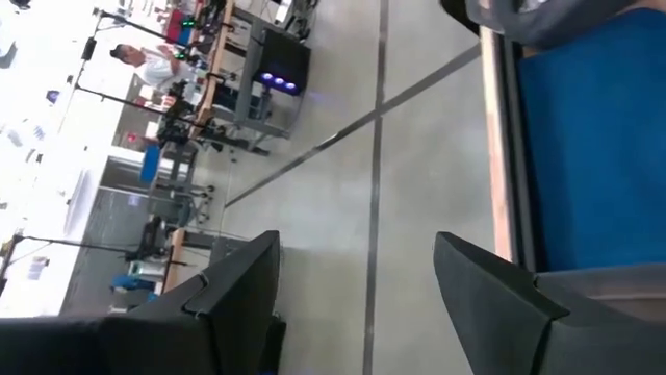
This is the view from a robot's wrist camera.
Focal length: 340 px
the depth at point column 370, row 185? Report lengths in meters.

1.991 meters

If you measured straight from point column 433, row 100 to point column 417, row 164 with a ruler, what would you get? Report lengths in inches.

12.9 inches

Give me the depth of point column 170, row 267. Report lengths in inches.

96.2 inches

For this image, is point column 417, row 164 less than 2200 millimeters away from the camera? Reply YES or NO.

YES

